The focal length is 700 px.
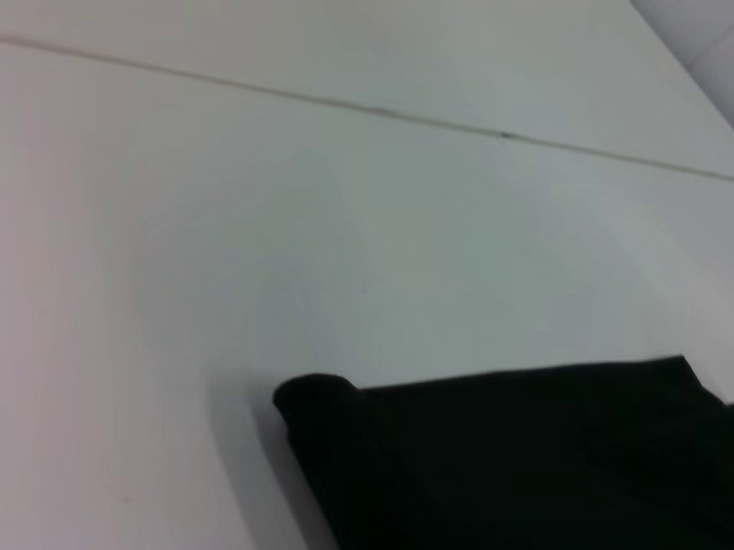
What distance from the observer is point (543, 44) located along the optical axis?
0.568 m

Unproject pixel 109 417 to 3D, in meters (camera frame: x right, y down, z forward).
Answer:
(-0.067, 0.037, 0.189)

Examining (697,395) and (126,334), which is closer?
(126,334)

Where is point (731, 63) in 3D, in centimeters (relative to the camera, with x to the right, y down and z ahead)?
(41.2, -23.9, 78.1)

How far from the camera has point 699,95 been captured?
2.492 feet

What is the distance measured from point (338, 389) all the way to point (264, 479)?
0.124 ft

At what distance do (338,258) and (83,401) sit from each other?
0.120 metres

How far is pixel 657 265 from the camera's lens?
1.467ft

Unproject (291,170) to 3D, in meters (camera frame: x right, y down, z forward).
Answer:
(-0.029, -0.046, 0.296)

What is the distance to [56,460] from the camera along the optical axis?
0.576 ft

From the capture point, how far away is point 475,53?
1.575ft

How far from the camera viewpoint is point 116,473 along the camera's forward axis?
181 mm

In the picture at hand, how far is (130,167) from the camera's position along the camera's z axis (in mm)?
246

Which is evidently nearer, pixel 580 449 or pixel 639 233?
pixel 580 449

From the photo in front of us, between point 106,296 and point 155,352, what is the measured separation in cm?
2.3

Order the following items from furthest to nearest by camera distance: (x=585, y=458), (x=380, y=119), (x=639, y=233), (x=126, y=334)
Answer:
(x=639, y=233) → (x=380, y=119) → (x=585, y=458) → (x=126, y=334)

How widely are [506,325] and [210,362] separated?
151 mm

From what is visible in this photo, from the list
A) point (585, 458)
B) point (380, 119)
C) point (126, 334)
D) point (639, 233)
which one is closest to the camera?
point (126, 334)

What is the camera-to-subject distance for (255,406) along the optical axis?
217 mm

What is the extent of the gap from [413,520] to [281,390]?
0.185 ft

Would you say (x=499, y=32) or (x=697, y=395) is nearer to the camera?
(x=697, y=395)

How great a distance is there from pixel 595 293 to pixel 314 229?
0.178 m

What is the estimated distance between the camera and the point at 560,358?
0.326m
